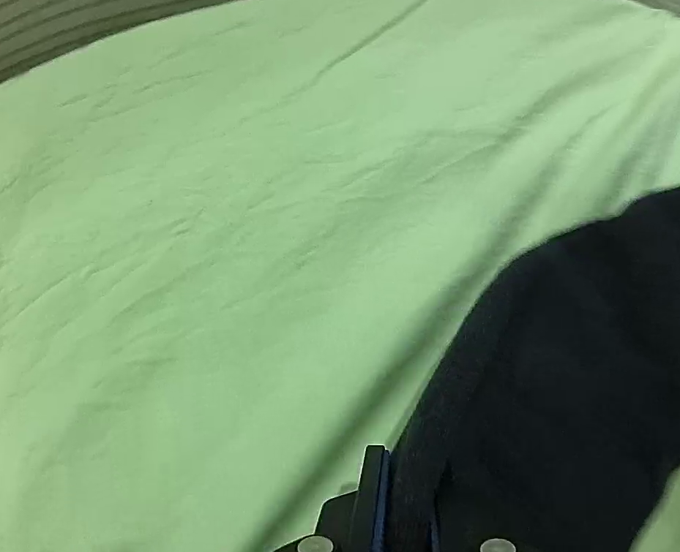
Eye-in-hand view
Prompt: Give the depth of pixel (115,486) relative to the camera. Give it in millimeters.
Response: 127

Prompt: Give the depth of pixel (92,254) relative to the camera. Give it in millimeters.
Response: 157

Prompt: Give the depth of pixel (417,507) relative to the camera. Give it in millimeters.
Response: 85

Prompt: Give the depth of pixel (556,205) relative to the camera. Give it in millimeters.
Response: 195

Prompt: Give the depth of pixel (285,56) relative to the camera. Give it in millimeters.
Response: 205

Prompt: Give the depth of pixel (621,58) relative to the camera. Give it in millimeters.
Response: 264

